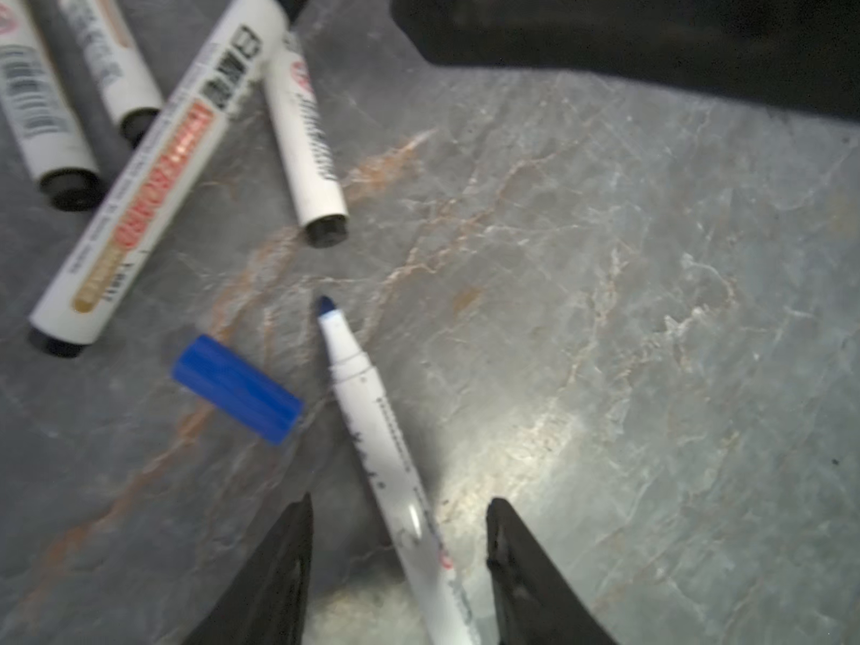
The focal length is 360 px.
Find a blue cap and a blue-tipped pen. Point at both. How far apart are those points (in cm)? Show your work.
Blue cap: pixel (237, 388), depth ~ 9.9 cm
Blue-tipped pen: pixel (374, 447), depth ~ 10.5 cm
Difference across the image ~ 4.1 cm
Depth difference = 10.5 - 9.9 = 0.6 cm
Straight-line distance = sqrt(difference across the image**2 + depth difference**2) = sqrt(4.1**2 + 0.6**2) = 4.1 cm
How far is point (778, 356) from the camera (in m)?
0.146
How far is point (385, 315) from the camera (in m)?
0.120
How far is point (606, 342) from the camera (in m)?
0.133
